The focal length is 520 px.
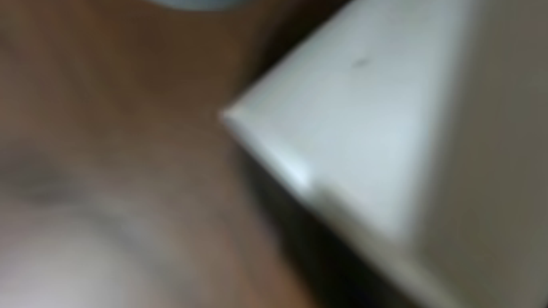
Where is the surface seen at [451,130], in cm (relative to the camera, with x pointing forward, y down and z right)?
(9.4, -0.4, 3.3)

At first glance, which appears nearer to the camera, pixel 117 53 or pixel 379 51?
pixel 379 51

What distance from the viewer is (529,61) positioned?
0.098 metres

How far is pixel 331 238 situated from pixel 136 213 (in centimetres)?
5.7

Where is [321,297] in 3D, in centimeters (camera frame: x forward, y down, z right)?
(15.3, 4.4, 1.5)

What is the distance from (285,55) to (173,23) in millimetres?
32

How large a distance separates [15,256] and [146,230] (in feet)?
0.125

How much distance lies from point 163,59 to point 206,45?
13 millimetres

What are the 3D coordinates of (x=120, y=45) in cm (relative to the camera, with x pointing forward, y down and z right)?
(15.1, -3.0, -4.2)

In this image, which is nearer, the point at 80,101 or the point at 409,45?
the point at 409,45

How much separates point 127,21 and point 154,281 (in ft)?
0.244

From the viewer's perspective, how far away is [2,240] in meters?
0.154

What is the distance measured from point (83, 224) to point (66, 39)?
0.052 metres

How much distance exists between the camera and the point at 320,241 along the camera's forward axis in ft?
0.502

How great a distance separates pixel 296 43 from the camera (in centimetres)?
15.0

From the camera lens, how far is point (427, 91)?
0.313 feet

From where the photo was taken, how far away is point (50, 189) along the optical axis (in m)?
0.154

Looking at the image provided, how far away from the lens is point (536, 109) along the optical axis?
97mm

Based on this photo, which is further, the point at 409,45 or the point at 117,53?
the point at 117,53

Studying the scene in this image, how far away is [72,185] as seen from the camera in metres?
0.153

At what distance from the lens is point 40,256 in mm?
154
